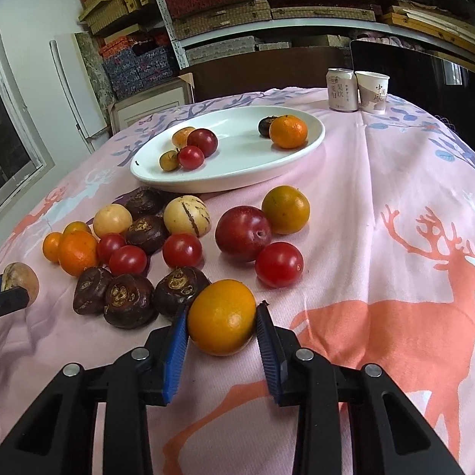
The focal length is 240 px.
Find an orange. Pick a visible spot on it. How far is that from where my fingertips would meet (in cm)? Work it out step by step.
Where the fingertips would meet: pixel (225, 315), depth ≈ 12.9 cm
Orange: pixel (222, 317), depth ≈ 10.8 cm
Forward = object depth - fingertip depth = 10.8 - 12.9 = -2.1 cm
Right of the fingertips ≈ -0.2 cm
Down from the fingertips ≈ -0.5 cm
Straight-line distance = sqrt(forward^2 + right^2 + down^2) = sqrt((-2.1)^2 + (-0.2)^2 + (-0.5)^2) = 2.2 cm
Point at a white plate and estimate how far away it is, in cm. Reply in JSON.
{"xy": [241, 174], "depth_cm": 19.3}
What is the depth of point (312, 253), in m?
0.159
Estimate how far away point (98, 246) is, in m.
0.196
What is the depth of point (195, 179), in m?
0.198
